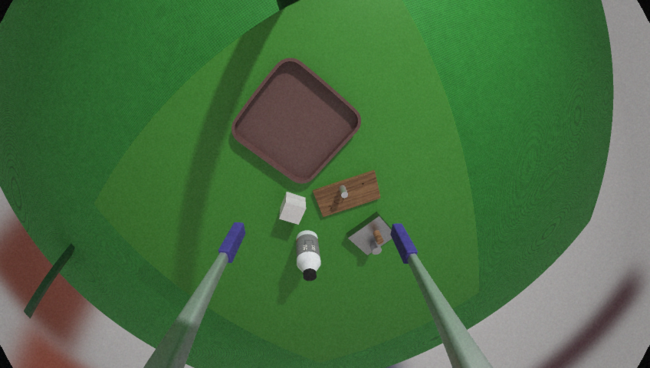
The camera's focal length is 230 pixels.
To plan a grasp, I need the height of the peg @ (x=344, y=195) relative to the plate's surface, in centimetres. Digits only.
3
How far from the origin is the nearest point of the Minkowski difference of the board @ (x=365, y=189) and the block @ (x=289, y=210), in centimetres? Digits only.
2
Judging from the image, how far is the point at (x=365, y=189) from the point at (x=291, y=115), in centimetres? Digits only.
24
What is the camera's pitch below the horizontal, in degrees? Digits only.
62
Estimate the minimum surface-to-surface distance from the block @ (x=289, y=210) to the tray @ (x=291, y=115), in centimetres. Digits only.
4
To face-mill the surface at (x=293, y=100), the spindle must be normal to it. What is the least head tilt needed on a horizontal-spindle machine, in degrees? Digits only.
90
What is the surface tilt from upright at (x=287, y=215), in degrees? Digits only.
90
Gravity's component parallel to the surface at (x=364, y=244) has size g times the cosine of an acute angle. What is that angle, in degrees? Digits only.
90
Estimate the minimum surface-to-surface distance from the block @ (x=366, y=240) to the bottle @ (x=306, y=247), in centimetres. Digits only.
8
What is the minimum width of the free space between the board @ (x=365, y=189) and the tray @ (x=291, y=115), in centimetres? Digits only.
3
